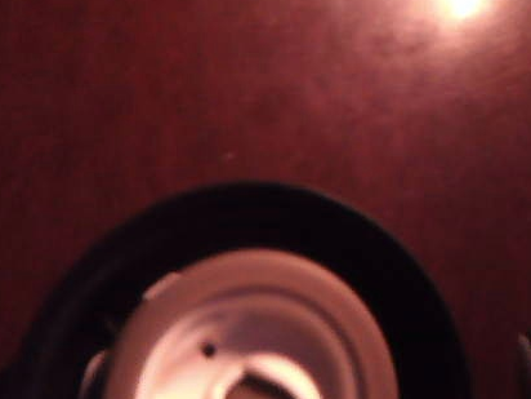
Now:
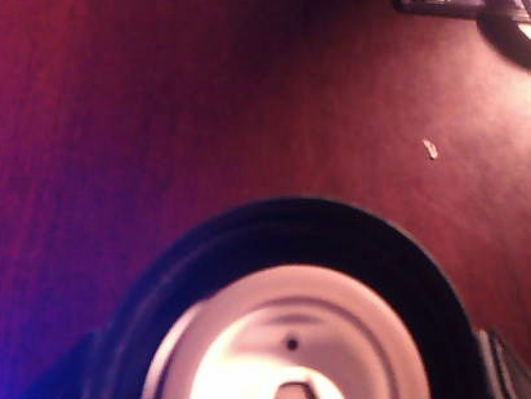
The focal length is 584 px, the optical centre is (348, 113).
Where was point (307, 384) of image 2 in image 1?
moved
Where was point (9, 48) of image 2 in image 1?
out of view
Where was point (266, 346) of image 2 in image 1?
moved
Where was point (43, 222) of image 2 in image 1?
out of view
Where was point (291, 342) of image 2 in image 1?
moved
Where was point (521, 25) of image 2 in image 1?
out of view
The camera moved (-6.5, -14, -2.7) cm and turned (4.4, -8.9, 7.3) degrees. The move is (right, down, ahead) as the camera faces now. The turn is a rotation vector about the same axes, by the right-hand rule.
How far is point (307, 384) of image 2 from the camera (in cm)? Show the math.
Same point in image 1: it moved, so can't triangulate
Depth by eye ≈ 9.1 cm
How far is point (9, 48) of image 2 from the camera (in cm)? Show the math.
Same point in image 1: out of view, so can't triangulate
Depth by eye ≈ 22.6 cm
